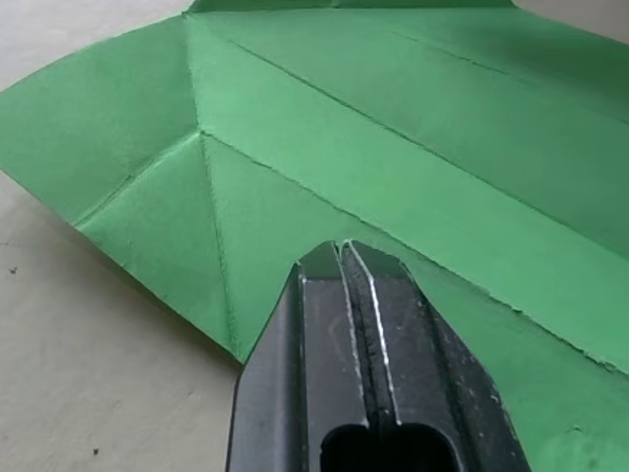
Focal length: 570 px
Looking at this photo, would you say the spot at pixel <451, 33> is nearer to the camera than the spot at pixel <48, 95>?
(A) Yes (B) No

B

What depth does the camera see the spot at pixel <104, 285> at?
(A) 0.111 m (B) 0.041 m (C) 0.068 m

A

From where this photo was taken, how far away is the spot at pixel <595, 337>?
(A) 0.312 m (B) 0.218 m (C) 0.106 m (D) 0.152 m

C

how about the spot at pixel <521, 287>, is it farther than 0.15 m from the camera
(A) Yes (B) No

B

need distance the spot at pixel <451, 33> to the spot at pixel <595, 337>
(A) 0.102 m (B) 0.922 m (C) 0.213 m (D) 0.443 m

A

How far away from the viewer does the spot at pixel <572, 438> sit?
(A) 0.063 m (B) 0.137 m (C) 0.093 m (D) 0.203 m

C

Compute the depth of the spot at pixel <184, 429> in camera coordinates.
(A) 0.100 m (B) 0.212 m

A

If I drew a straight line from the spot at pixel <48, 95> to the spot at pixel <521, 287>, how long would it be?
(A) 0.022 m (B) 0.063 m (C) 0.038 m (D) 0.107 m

D

